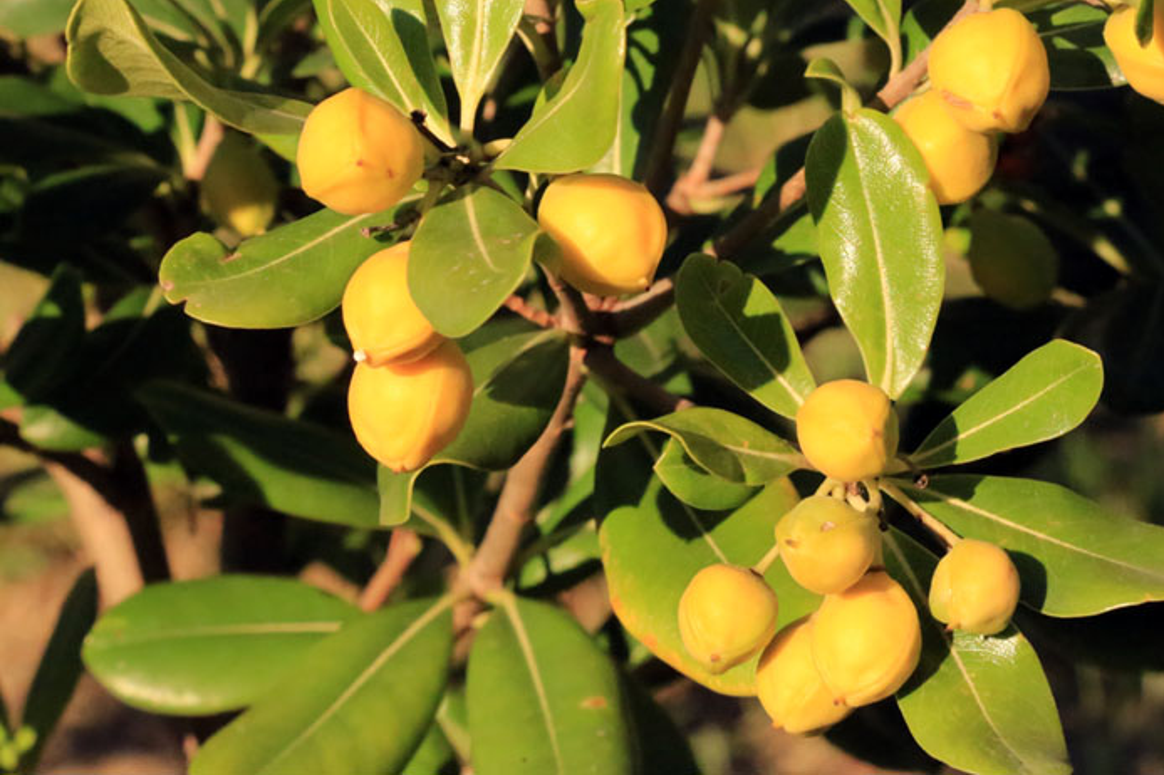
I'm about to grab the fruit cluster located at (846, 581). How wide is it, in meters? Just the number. 0.042
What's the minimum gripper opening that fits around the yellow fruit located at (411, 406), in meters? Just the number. 0.016
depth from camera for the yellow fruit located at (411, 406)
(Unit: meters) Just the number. 0.266
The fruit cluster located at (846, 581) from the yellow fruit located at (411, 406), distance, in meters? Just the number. 0.057
